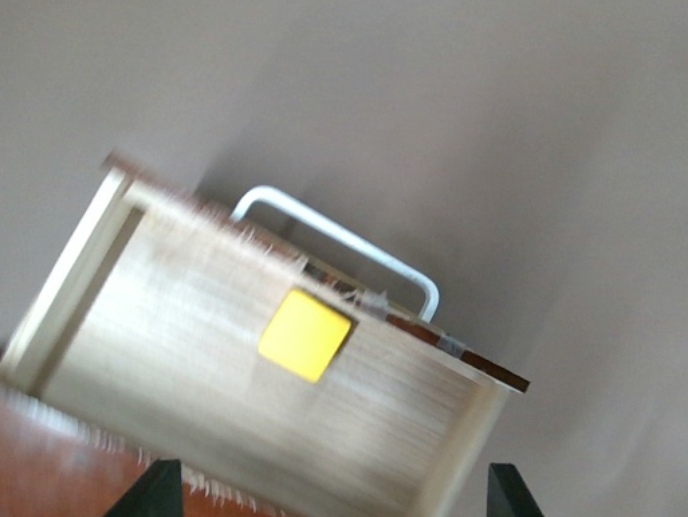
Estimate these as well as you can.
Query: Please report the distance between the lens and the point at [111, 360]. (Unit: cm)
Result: About 39.3 centimetres.
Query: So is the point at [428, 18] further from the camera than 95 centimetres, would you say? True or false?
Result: false
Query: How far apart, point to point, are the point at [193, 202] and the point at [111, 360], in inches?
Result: Straight line: 5.6 inches.
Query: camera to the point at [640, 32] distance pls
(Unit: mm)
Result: 561 millimetres from the camera.
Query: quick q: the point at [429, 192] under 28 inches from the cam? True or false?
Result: true
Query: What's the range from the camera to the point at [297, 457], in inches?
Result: About 16.1 inches from the camera.
